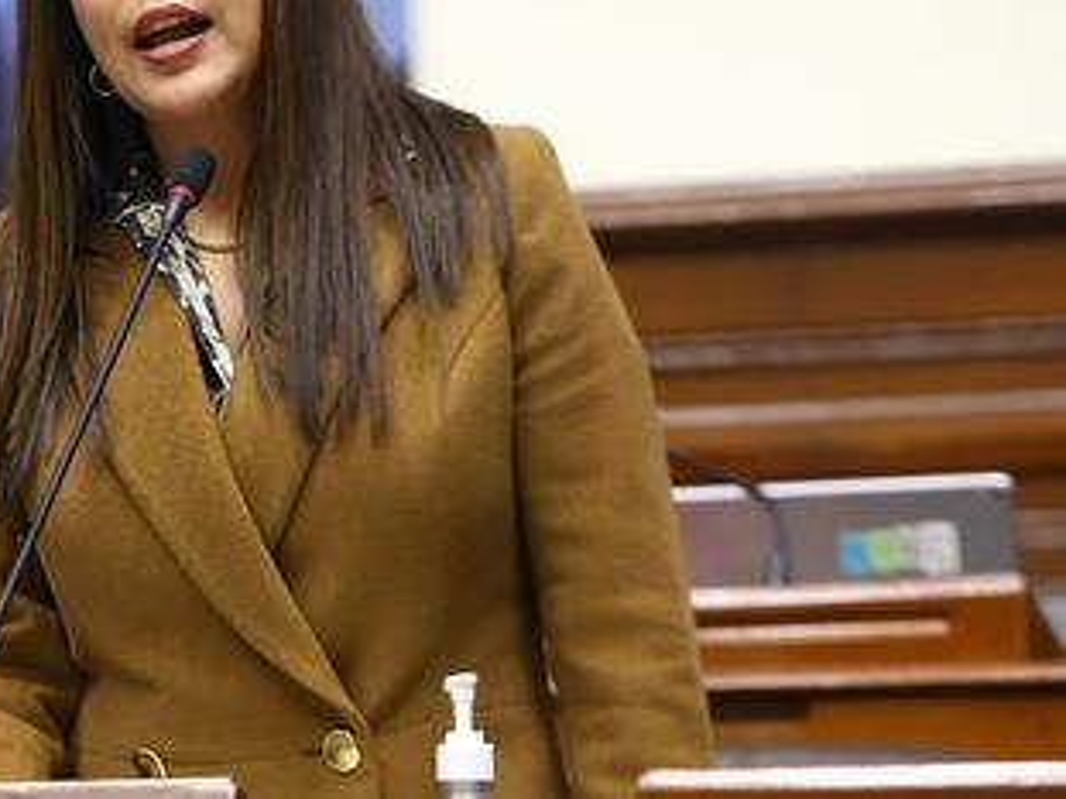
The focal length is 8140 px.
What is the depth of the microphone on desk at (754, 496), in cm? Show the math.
Edges: (680, 450), (789, 584)
Real span ≈ 17.7 cm
Apparent span = √((789 - 680)² + (584 - 450)²) = 173 px
Depth = focal length × real span / apparent span = 8140 × 17.7 / 173 = 832.8 cm
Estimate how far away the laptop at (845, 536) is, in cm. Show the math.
Edges: (682, 538), (1017, 525)
Real span ≈ 34.6 cm
Apparent span = √((1017 - 682)² + (538 - 525)²) = 335 px
Depth = focal length × real span / apparent span = 8140 × 34.6 / 335 = 840.7 cm
